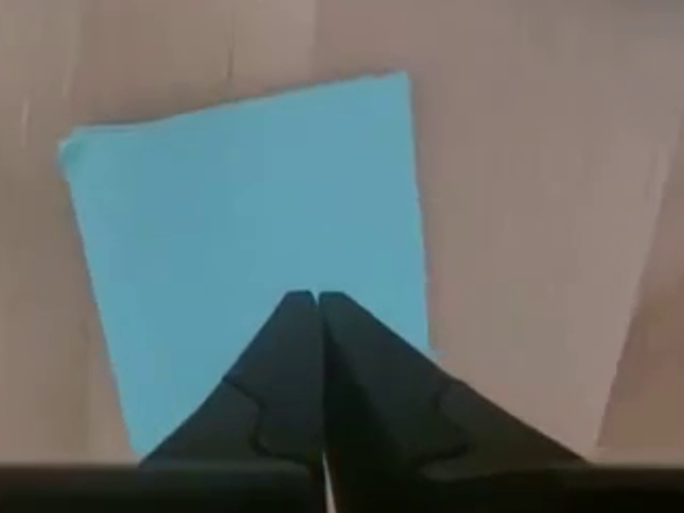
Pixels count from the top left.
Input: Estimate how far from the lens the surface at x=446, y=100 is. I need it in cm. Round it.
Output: 16 cm.
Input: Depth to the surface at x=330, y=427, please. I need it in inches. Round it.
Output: 3 in.
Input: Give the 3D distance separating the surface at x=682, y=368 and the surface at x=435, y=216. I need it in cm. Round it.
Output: 9 cm.
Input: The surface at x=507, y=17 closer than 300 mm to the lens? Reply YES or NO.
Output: YES.
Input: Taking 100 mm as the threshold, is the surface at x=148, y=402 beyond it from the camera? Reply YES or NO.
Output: YES.
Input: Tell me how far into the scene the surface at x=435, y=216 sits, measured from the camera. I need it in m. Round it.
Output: 0.17 m.
